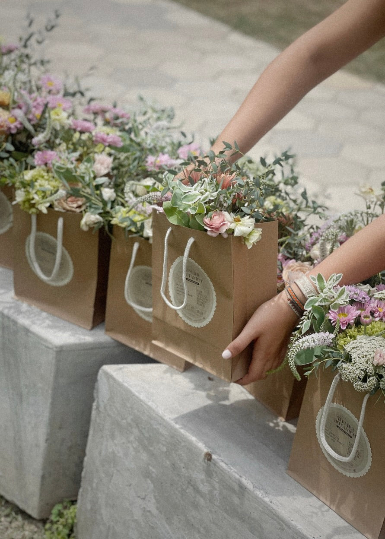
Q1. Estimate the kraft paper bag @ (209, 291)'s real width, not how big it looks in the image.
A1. 0.6 ft

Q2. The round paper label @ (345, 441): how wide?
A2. 0.2 ft

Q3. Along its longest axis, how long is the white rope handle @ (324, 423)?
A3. 0.4 ft

